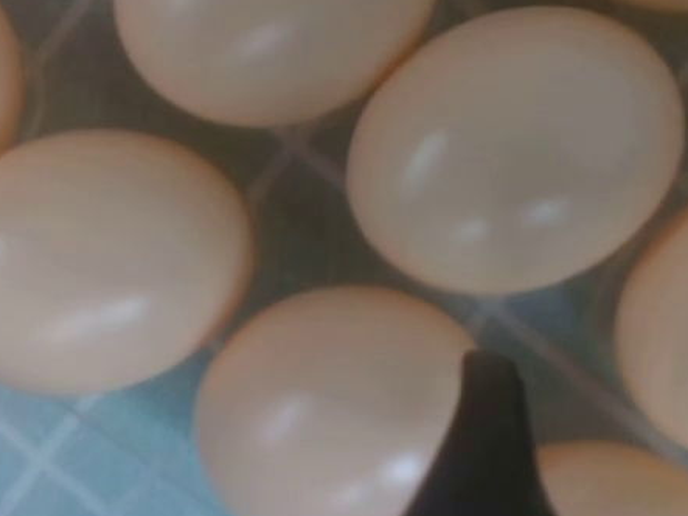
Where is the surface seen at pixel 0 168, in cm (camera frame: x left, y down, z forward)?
(5.5, -1.4, 15.4)

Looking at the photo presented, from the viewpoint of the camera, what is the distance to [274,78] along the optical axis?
0.14m

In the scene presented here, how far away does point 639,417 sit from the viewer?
0.17 metres

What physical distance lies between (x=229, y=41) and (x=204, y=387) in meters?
0.06

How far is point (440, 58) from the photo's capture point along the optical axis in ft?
0.46

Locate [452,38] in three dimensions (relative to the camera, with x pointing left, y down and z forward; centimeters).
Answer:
(-1.6, -3.3, 14.1)

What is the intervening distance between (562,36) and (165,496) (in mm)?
118

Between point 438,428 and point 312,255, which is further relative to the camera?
point 312,255

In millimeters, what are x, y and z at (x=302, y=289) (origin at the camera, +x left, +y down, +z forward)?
(8, 6, 183)

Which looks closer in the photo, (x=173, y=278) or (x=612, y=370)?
(x=173, y=278)

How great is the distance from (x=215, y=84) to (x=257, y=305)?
5.4cm

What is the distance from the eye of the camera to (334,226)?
7.15 inches

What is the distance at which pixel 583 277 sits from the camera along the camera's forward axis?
0.573 ft

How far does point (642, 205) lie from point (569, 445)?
0.199 ft

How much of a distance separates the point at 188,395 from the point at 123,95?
0.06 metres

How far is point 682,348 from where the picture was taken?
0.14m

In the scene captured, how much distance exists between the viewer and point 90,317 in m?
0.15

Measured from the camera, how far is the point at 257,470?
0.477ft

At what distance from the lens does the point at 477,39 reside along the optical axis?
0.453ft

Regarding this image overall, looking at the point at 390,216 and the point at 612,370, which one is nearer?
the point at 390,216

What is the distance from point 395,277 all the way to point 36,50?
0.272ft
